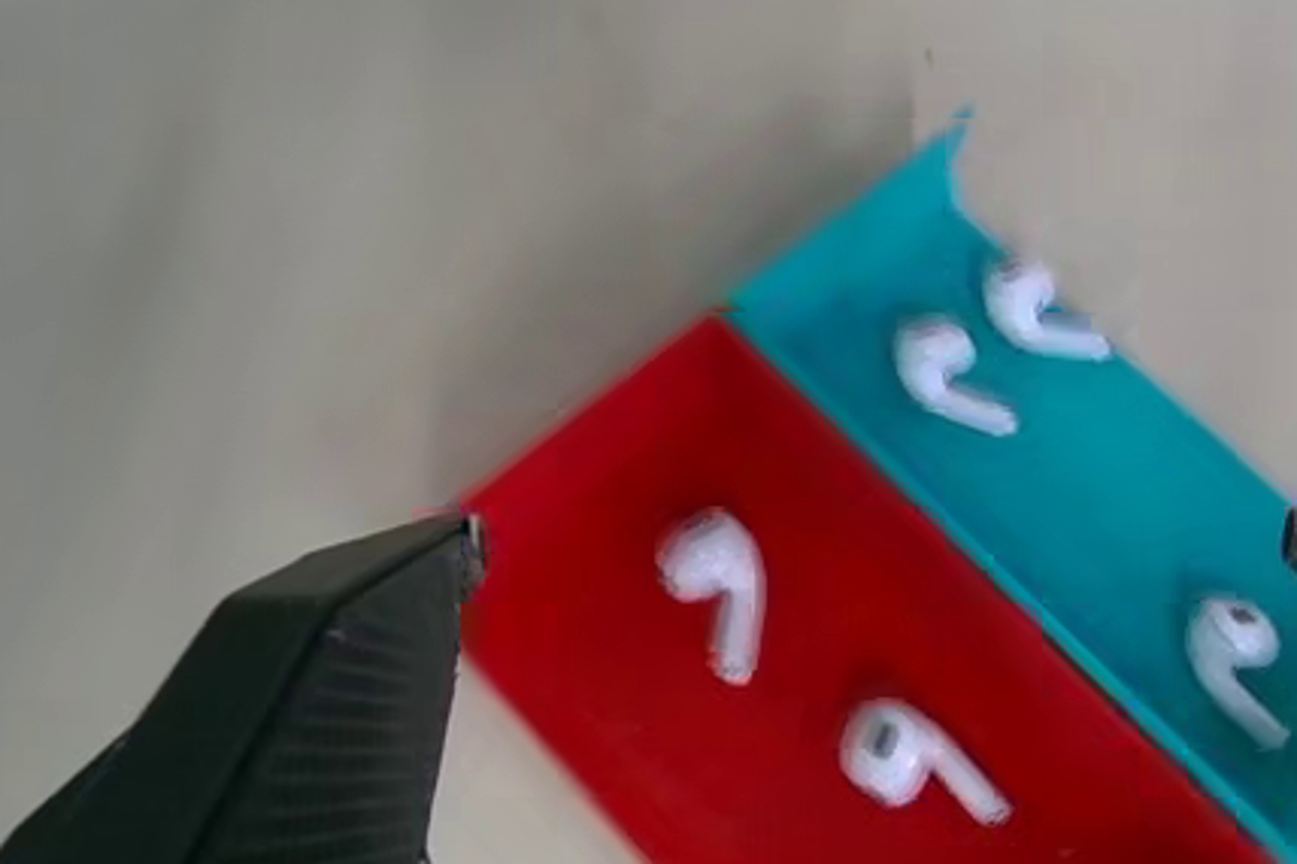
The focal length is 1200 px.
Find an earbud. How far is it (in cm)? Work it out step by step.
Position in the image: (710, 562)
Endpoints: (685, 522), (759, 647)
Size in pixels = √((759 - 685)² + (647 - 522)²) = 145 px
Real size ≈ 2.8 cm
Distance from the camera = focal length × real size / size in pixels = 1200 × 2.8 / 145 = 23.2 cm
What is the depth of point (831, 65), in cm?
28.6
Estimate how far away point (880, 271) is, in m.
0.268
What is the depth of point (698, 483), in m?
0.240
